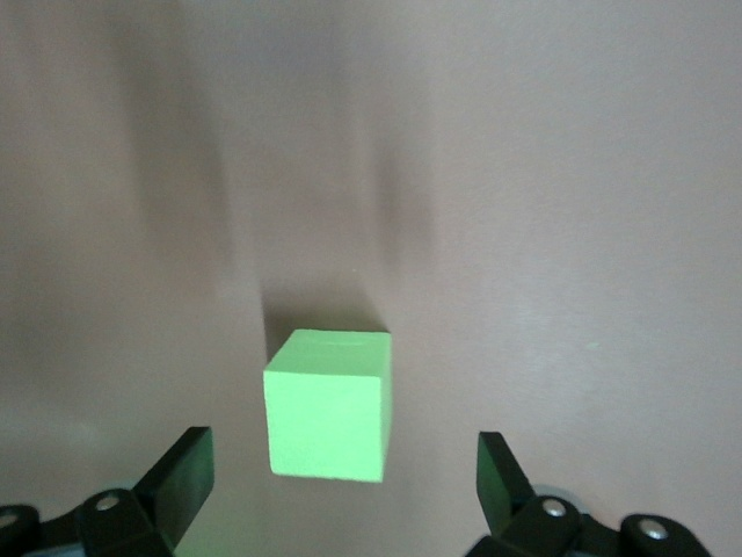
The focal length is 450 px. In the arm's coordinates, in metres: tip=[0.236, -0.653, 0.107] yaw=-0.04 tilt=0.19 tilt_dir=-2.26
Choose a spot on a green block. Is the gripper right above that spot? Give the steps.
Green block: at (327, 404)
Spot straight below the gripper: (363, 393)
Offset right in the image ≈ -0.017 m
Offset up in the image ≈ -0.006 m
Image right, in the arm's axes = (cos(yaw), sin(yaw)) = (cos(-0.04), sin(-0.04)) = (0.999, -0.040)
Image up, in the arm's axes = (-sin(yaw), cos(yaw)) = (0.040, 0.999)
Move = offset right × image right + offset up × image up = -0.017 × (0.999, -0.040) + (-0.006) × (0.040, 0.999) = (-0.017, -0.005) m
Target = tip + move = (0.236, -0.653) + (-0.017, -0.005) = (0.219, -0.658) m
Distance to move = √((-0.017)² + (-0.005)²) = 0.018 m
Lined up (within 0.02 m)? 0.018 < 0.02, so yes
